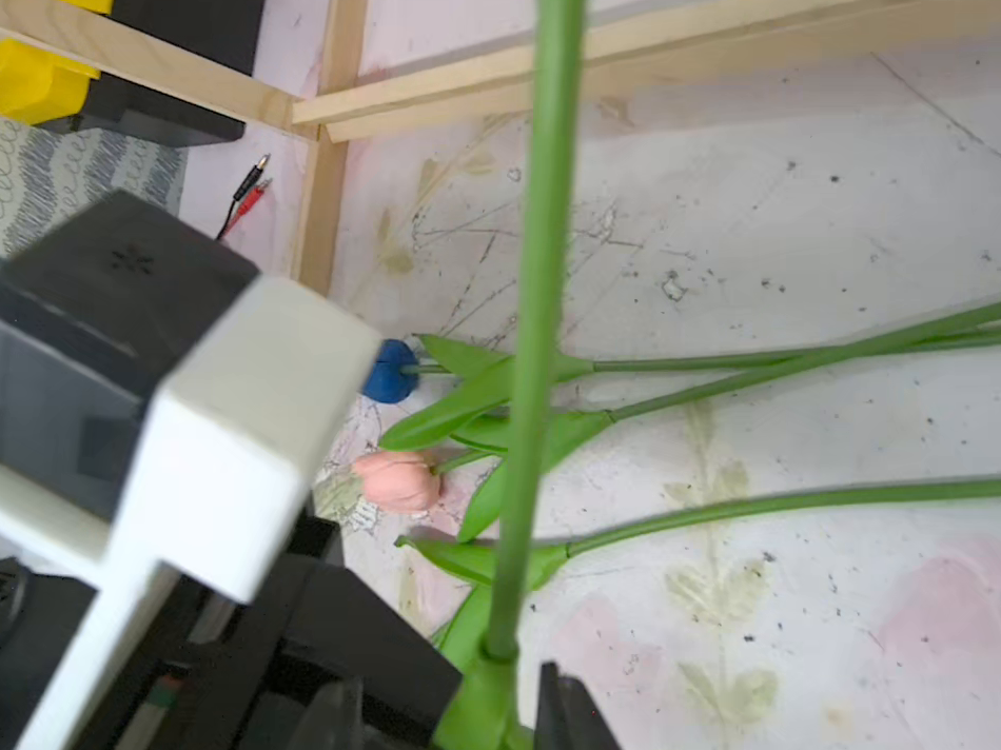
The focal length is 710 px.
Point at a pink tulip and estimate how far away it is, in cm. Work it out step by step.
Location: (396, 476)
Endpoints: (360, 482), (438, 482)
Size in pixels = 438 - 360 = 78 px
Physical size: about 4.1 cm
Depth = focal length * physical size / size in pixels = 710 * 4.1 / 78 = 37.3 cm
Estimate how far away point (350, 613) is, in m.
0.150
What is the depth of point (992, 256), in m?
0.224
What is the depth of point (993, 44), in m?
0.230
